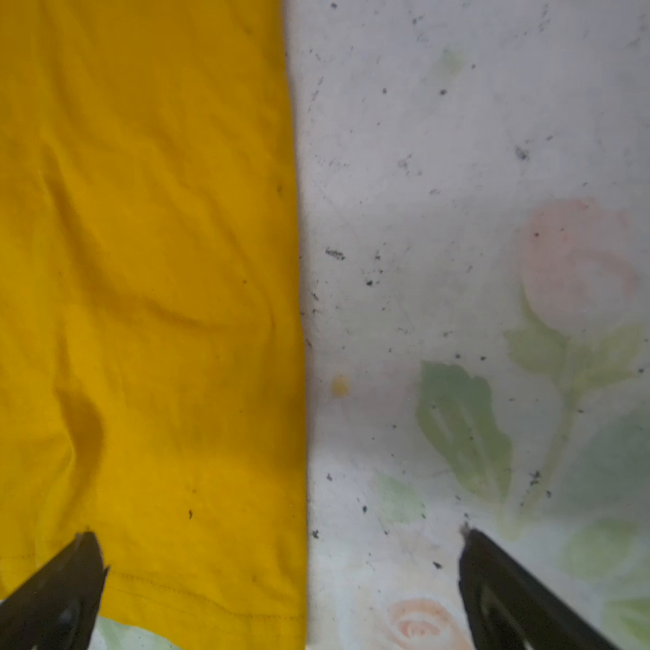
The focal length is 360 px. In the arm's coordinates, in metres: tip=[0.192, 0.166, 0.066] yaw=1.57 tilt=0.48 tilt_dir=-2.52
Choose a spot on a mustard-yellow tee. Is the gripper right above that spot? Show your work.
Mustard-yellow tee: at (104, 116)
Going straight down, the gripper lands at: (317, 462)
Error right in the picture ≈ -0.094 m
Error up in the picture ≈ 0.139 m
Picture right, in the arm's axes = (cos(yaw), sin(yaw)) = (cos(1.57), sin(1.57)) = (0.001, 1.000)
Picture up, in the arm's axes = (-sin(yaw), cos(yaw)) = (-1.000, 0.001)
Move = error right × picture right + error up × picture up = -0.094 × (0.001, 1.000) + 0.139 × (-1.000, 0.001) = (-0.139, -0.094) m
New position = tip + move = (0.192, 0.166) + (-0.139, -0.094) = (0.053, 0.072) m
Distance to move = √((-0.139)² + (-0.094)²) = 0.168 m
Lined up (within 0.02 m)? 0.168 ≥ 0.02, so no
